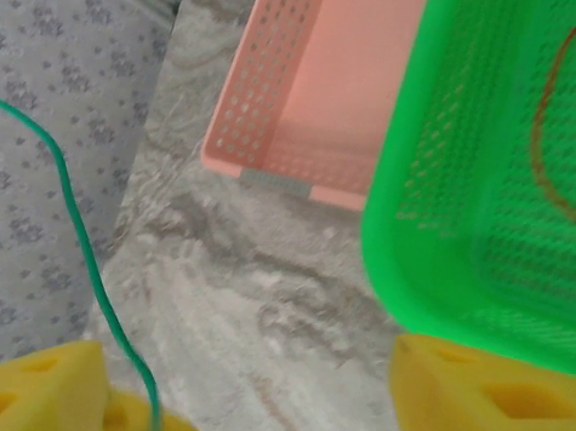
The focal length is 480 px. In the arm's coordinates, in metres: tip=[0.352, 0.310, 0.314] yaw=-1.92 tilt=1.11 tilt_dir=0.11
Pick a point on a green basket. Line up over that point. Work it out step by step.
Green basket: at (507, 132)
Spot straight below the gripper: (569, 400)
Gap right in the picture ~ 0.016 m (measured in the arm's xy plane; from this camera angle, the point appears left of the landing spot)
Gap up in the picture ~ 0.179 m
Picture right, in the arm's axes = (cos(yaw), sin(yaw)) = (cos(-1.92), sin(-1.92)) = (-0.342, -0.940)
Picture up, in the arm's axes = (-sin(yaw), cos(yaw)) = (0.940, -0.342)
Move = gap right * picture right + gap up * picture up = 0.016 * (-0.342, -0.940) + 0.179 * (0.940, -0.342) = (0.163, -0.076) m
Goal = tip + move = (0.352, 0.310) + (0.163, -0.076) = (0.515, 0.234) m
Length of the move = sqrt(0.163**2 + (-0.076)**2) = 0.180 m
Already lined up (within 0.02 m)? 0.180 >= 0.02, so no
